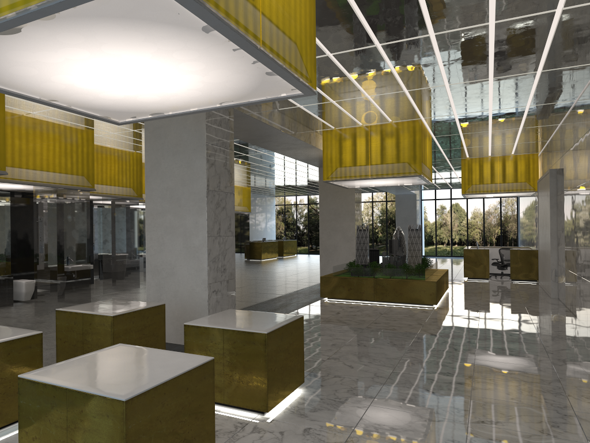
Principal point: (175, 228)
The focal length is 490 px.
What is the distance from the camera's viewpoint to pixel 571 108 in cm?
1400

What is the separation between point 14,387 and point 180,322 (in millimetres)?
5052

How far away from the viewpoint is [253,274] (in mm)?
27693

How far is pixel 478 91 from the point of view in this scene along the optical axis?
12237 mm

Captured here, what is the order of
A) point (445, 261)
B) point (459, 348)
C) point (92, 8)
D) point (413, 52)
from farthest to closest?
point (445, 261) → point (459, 348) → point (413, 52) → point (92, 8)

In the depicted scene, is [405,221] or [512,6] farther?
[405,221]

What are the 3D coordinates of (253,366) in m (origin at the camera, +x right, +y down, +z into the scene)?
(1.03, 1.84, 6.57)

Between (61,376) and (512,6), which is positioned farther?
(512,6)

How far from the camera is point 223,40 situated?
428 centimetres

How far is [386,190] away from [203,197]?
98.6ft

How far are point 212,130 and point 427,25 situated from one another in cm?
439

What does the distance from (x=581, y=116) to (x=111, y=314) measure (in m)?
13.1

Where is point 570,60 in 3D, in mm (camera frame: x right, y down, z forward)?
(8043, -3430, 10007)

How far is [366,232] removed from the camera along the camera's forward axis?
61.6 feet

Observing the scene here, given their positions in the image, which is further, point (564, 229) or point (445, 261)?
point (445, 261)

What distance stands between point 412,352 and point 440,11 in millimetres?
6338

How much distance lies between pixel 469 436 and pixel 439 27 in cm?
644

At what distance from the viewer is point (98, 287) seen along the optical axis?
21782mm

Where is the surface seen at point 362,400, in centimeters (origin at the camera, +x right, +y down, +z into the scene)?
(273, 250, 720)

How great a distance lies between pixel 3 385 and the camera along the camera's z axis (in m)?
6.10

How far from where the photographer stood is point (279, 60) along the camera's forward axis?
488 cm

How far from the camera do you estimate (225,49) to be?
4.50 metres

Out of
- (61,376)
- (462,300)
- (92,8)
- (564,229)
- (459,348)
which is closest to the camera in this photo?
(92,8)
